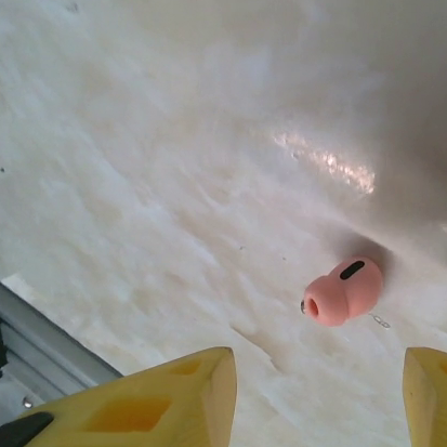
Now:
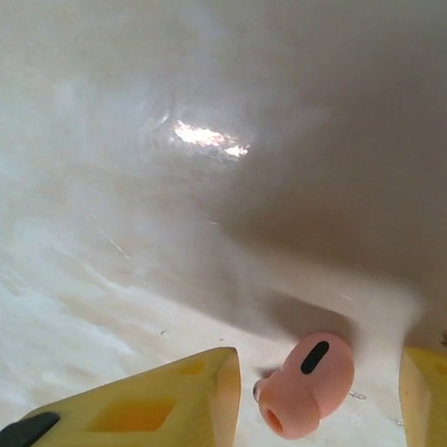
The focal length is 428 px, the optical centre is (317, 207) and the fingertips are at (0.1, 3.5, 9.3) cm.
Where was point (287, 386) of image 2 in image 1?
[327, 284]
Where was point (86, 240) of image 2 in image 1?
[202, 164]
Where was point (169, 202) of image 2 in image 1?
[267, 138]
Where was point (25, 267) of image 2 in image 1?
[156, 182]
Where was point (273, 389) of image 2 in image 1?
[316, 284]
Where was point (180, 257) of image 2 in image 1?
[266, 183]
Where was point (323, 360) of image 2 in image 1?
[357, 273]
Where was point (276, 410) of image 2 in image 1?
[316, 299]
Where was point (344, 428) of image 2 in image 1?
[369, 354]
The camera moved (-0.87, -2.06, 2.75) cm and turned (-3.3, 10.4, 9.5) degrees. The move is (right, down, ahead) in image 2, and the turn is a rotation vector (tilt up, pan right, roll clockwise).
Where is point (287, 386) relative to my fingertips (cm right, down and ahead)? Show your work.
Same point in image 1: (327, 284)
Lens distortion: small
With the camera's turn undone = (327, 284) rotated by (3.3, -10.4, -9.5) degrees = (260, 263)
Parallax in y = 263 − 386 = -123 px
Pixels from centre = 263 − 207 = 56 px
Depth = (focal length × move down − pixels from centre × move ahead) / parallax = (428 × (-2.06) − 56 × 2.75) / (-123) = (-881.68 − 154) / (-123) = -1035.68 / (-123) = 8.4 cm
Right of the camera = (x − centre x) × depth / focal length = (287 − 317) × 8.4 / 428 = -0.6 cm
Down from the camera = (y − centre y) × depth / focal length = (386 − 207) × 8.4 / 428 = 3.5 cm
Offset = (right, down, depth) − fingertips = (-0.6, 3.5, 8.4) − (0.1, 3.5, 9.3) = (-0.7, 0.0, -0.9) cm
Between the fingers? yes
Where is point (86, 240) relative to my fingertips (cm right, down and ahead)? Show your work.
Same point in image 1: (202, 164)
Lens distortion: small
With the camera's turn undone = (202, 164) rotated by (3.3, -10.4, -9.5) degrees = (104, 163)
Parallax in y = 163 − 240 = -77 px
Pixels from centre = 163 − 207 = -44 px
Depth = (focal length × move down − pixels from centre × move ahead) / parallax = (428 × (-2.06) − (-44) × 2.75) / (-77) = (-881.68 − (-121)) / (-77) = -760.68 / (-77) = 9.9 cm
Right of the camera = (x − centre x) × depth / focal length = (86 − 317) × 9.9 / 428 = -5.3 cm
Down from the camera = (y − centre y) × depth / focal length = (240 − 207) × 9.9 / 428 = 0.8 cm
Offset = (right, down, depth) − fingertips = (-5.3, 0.8, 9.9) − (0.1, 3.5, 9.3) = (-5.4, -2.7, 0.6) cm
Between the fingers? no
